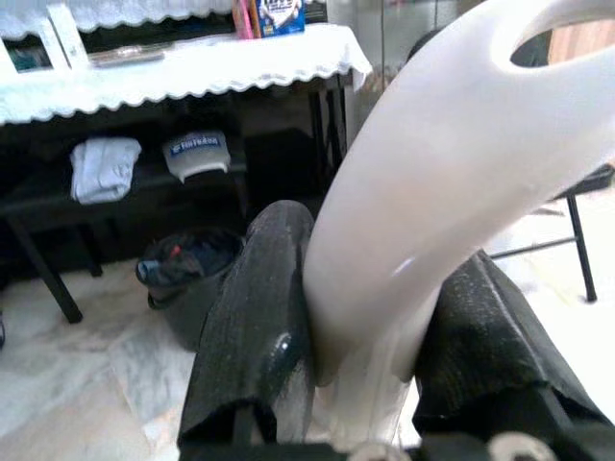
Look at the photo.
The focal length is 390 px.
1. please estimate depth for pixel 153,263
~996 millimeters
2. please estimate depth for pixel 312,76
~1060 millimeters
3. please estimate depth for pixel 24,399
~1013 millimeters
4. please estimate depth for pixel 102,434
~903 millimeters
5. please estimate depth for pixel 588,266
~1060 millimeters
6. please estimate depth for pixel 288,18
~1065 millimeters
